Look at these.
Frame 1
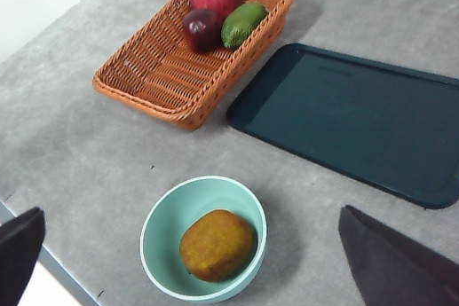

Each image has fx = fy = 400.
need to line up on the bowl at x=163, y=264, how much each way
left by 27 mm, down by 190 mm
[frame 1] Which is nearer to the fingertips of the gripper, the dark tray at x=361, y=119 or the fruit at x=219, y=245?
the fruit
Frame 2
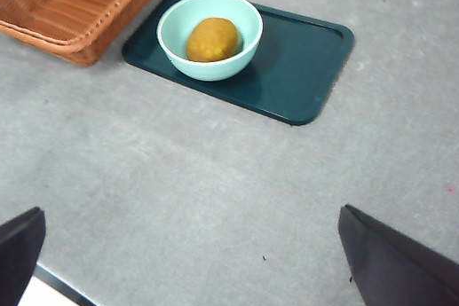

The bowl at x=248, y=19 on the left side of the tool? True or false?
false
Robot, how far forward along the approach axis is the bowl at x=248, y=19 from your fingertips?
378 mm
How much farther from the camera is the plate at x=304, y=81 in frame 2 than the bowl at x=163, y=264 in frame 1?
90 mm
